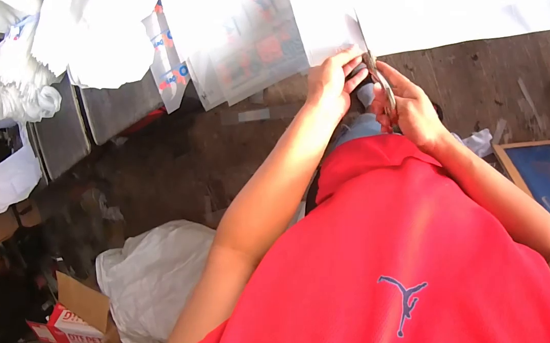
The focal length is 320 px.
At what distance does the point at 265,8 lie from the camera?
0.58 metres

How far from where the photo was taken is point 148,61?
0.66 meters

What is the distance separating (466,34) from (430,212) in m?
0.36

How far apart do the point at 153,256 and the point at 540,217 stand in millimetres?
1275

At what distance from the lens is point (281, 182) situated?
40.8 cm

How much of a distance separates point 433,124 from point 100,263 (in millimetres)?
1361

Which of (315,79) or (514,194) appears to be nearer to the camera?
(514,194)

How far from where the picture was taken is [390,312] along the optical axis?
7.65 inches

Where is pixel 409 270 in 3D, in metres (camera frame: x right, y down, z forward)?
(0.104, 0.080, 0.225)

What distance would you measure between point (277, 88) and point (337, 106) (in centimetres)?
107.5

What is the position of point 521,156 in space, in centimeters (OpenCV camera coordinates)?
(100.6, -5.9, 101.1)

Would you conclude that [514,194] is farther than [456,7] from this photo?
No

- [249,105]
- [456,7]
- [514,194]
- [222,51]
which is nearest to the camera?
[514,194]

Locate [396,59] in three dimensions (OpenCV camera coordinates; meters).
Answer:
(0.494, -0.472, 1.189)

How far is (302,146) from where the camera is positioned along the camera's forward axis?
0.42m

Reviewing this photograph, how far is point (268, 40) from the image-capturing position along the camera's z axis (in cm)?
60.6

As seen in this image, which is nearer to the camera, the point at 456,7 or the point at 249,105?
the point at 456,7

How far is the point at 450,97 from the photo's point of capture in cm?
115.2

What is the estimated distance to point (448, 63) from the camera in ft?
3.63

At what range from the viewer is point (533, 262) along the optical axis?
19.6 cm

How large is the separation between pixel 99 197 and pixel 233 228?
7.405 feet

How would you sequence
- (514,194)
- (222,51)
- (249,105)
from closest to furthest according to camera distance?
(514,194) → (222,51) → (249,105)

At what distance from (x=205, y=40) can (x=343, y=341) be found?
65.1 centimetres
